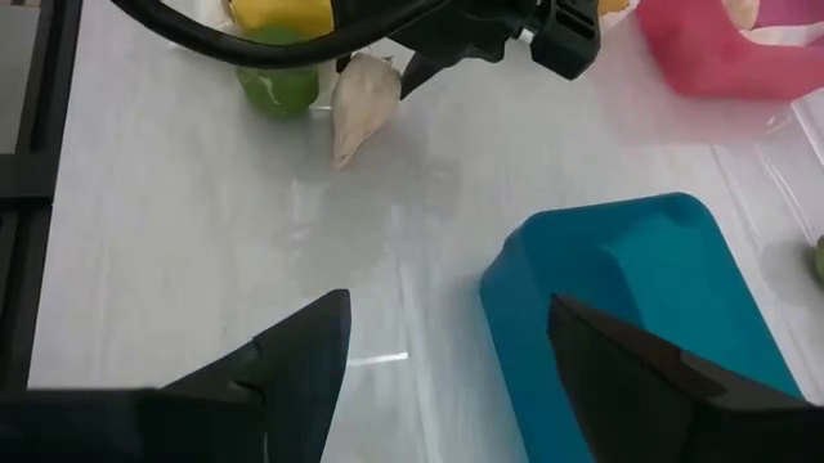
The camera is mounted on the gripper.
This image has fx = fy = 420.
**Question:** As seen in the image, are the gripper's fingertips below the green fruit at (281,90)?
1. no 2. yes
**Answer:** 2. yes

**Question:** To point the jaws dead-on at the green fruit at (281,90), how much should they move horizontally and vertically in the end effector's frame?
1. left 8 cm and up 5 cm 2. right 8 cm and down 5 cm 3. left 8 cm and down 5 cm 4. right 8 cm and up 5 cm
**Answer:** 1. left 8 cm and up 5 cm

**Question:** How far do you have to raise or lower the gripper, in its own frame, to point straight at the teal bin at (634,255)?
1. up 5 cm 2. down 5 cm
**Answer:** 2. down 5 cm

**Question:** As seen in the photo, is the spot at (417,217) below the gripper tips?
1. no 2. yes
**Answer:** 1. no

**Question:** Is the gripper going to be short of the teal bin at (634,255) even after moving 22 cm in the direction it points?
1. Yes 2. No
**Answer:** 2. No

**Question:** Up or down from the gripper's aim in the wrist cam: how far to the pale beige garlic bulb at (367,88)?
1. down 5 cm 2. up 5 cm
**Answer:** 2. up 5 cm

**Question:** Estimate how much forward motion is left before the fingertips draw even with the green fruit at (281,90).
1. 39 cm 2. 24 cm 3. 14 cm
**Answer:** 3. 14 cm

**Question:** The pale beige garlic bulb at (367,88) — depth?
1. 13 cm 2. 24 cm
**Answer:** 2. 24 cm

